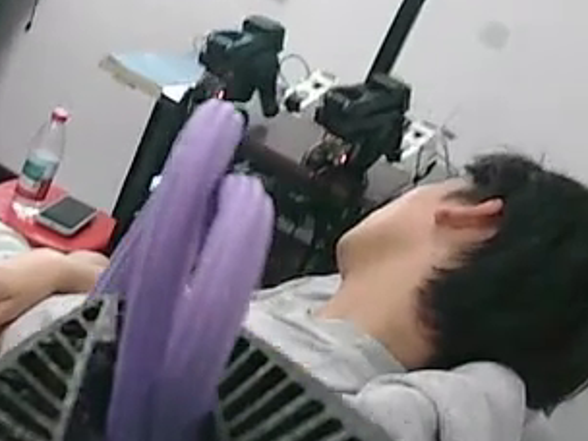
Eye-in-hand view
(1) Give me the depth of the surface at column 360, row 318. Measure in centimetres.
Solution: 76.9
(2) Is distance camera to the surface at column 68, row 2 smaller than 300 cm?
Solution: Yes.
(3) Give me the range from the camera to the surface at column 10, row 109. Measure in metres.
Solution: 2.723
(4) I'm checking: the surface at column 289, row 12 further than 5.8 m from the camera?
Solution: No.
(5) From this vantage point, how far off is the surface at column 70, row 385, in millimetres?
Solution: 108
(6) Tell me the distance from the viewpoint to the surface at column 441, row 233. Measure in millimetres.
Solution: 778
